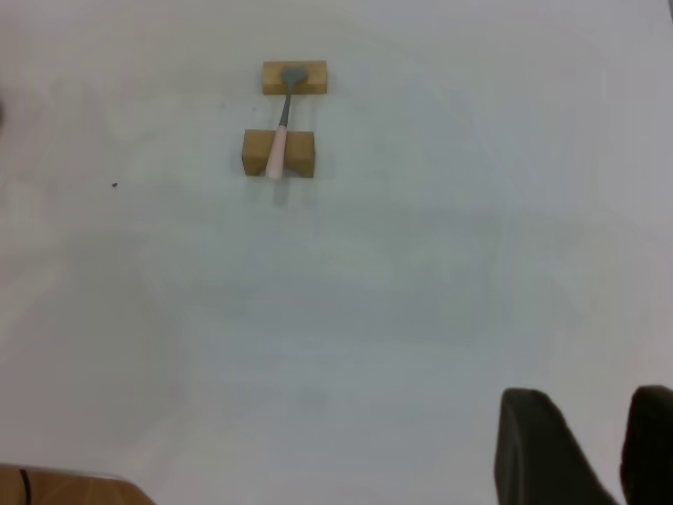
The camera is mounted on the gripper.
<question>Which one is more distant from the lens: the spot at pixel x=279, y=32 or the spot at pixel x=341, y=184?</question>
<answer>spot at pixel x=279, y=32</answer>
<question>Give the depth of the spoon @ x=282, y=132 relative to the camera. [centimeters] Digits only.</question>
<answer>54.7</answer>
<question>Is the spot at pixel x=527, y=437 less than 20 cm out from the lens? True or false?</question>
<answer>True</answer>
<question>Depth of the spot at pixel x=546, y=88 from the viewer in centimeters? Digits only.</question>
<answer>61.3</answer>
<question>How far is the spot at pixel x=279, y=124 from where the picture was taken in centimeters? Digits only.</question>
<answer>58.4</answer>
